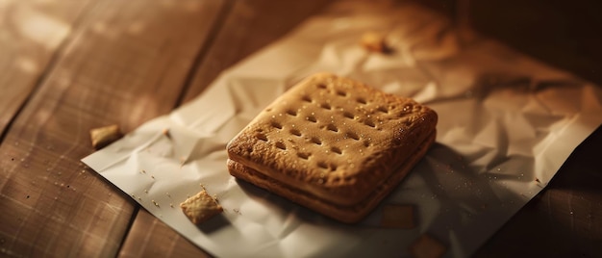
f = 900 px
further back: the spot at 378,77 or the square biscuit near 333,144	The spot at 378,77.
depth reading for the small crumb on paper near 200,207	33.0cm.
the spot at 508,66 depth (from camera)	41.4cm.
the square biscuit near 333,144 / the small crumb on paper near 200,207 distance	5.4cm.
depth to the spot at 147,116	38.6cm.
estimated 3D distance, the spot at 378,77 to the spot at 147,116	10.5cm.
